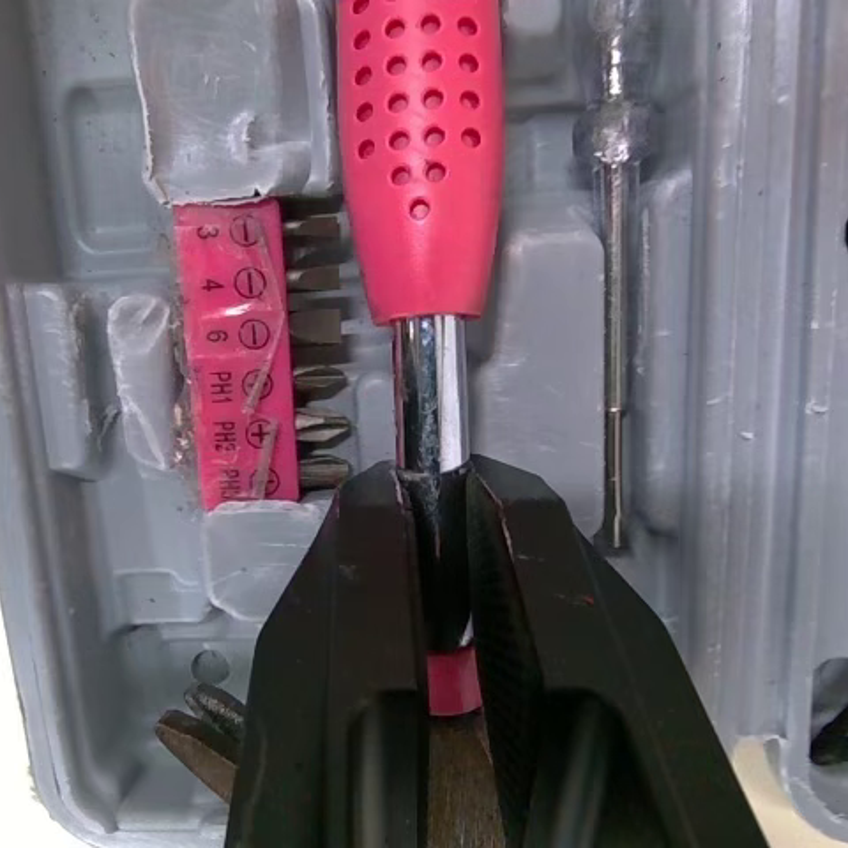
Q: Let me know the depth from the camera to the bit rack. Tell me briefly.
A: Approximately 10.5 centimetres.
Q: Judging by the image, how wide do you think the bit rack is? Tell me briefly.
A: Somewhere near 1.5 centimetres.
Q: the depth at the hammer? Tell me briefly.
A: Approximately 8.8 centimetres.
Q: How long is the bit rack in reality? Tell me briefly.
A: Roughly 4.5 centimetres.
